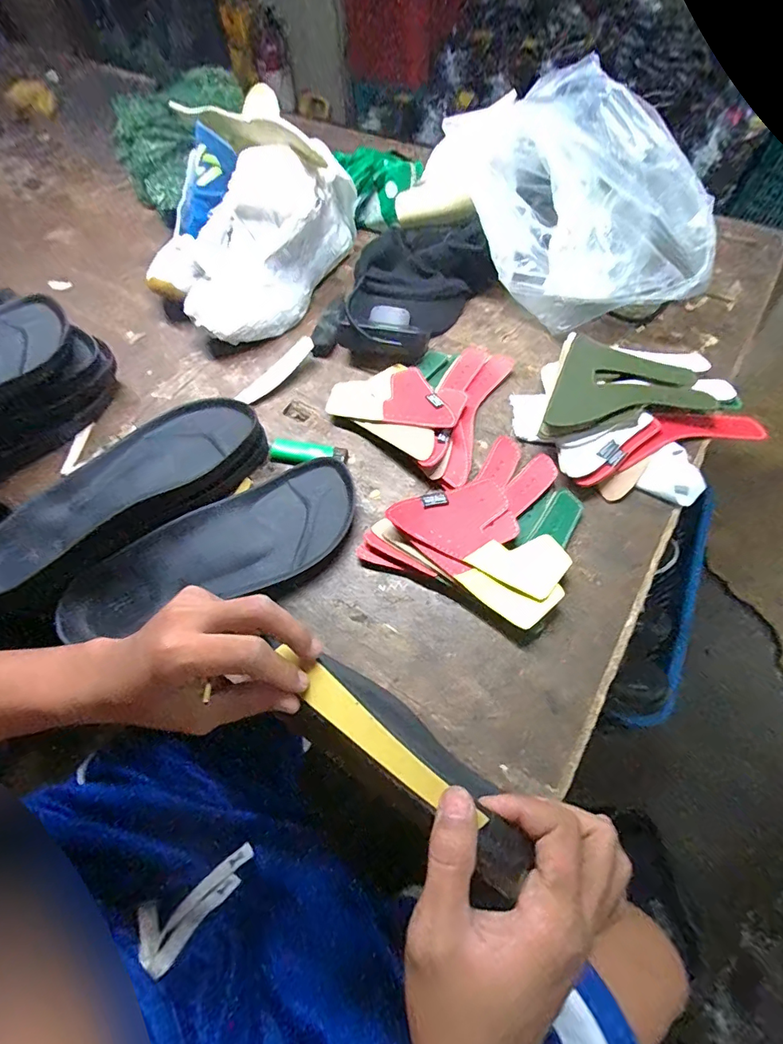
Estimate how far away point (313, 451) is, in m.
0.467
